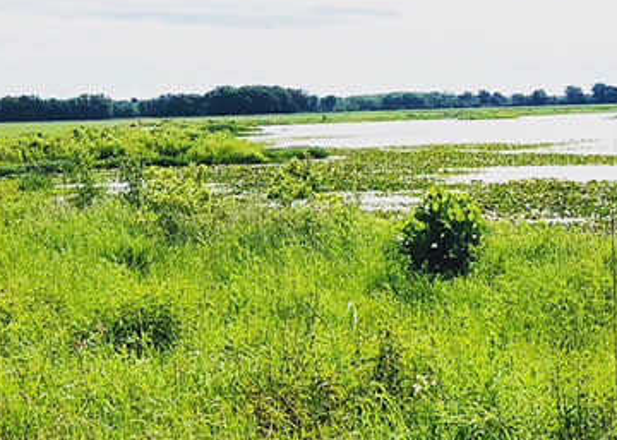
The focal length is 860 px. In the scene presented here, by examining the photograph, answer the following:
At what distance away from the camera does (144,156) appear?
40.8 meters

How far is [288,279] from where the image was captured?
9.44 m

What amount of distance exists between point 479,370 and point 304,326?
1.87 metres

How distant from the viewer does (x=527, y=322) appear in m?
8.38

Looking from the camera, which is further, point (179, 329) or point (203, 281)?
point (203, 281)

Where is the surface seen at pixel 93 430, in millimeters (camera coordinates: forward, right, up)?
(4099, -1053, -1034)

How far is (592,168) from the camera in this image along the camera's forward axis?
3004 centimetres

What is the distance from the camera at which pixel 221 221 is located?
1323cm

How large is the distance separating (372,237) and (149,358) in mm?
6987

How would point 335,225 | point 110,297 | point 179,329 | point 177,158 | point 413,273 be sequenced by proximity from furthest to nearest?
point 177,158, point 335,225, point 413,273, point 110,297, point 179,329

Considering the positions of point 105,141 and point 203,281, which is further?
point 105,141

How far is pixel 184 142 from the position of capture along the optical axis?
1824 inches

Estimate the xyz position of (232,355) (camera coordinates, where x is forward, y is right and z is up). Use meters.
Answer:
(6.01, -0.53, -0.95)

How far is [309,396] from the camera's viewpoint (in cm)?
500

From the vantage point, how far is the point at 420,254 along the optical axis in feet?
34.8

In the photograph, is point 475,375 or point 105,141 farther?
point 105,141

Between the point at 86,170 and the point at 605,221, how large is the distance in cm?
1065

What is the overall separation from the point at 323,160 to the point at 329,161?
4.42 feet

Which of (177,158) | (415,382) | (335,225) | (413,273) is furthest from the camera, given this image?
(177,158)

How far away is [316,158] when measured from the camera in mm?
39646

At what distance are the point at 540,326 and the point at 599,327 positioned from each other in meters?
0.51

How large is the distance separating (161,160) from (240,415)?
3871cm

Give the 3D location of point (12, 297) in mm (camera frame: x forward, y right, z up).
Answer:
(7997, -2825, -728)
